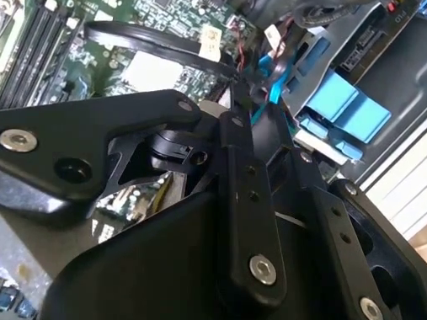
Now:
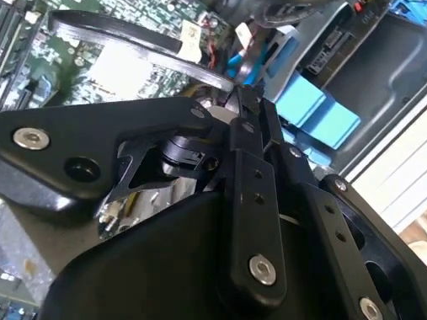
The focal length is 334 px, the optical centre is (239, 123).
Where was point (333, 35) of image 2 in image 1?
[365, 34]
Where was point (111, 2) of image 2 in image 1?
[145, 7]
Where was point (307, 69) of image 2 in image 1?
[341, 67]
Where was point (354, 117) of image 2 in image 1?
[385, 112]
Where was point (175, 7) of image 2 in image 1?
[205, 11]
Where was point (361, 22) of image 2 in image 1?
[394, 21]
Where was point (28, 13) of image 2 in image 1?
[69, 18]
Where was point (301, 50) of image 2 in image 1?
[334, 49]
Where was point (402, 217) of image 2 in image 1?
[421, 215]
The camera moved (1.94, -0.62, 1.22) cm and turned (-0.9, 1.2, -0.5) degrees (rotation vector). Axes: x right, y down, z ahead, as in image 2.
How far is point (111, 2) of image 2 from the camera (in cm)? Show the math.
Match in image 1: (145, 7)
Lens distortion: small
With the camera's turn undone = (145, 7) rotated by (0.9, -1.2, 0.5) degrees = (138, -1)
Shift in x = 138 - 111 = 27 px
Pixels from centre = 138 - 239 = -101 px
Depth = (focal length * move right - pixels from centre * move ahead) / shift = (334 * 1.94 - (-101) * 1.22) / 27 = (647.96 - (-123.22)) / 27 = 771.18 / 27 = 28.6 cm
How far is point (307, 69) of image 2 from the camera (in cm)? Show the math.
Match in image 1: (341, 67)
Lens distortion: small
With the camera's turn undone = (341, 67) rotated by (0.9, -1.2, 0.5) degrees = (334, 63)
Shift in x = 334 - 307 = 27 px
Pixels from centre = 334 - 239 = 95 px
Depth = (focal length * move right - pixels from centre * move ahead) / shift = (334 * 1.94 - 95 * 1.22) / 27 = (647.96 - 115.9) / 27 = 532.06 / 27 = 19.7 cm
